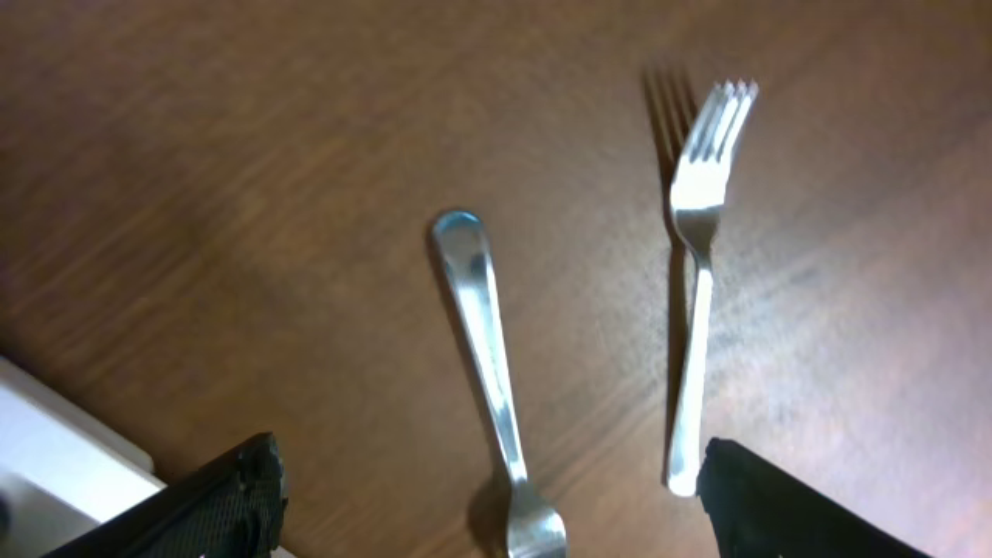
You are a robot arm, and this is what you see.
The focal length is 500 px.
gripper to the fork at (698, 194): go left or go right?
right
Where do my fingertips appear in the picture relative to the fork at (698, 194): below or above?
below
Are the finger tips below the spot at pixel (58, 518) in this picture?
no
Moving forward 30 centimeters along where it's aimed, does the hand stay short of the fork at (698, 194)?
no
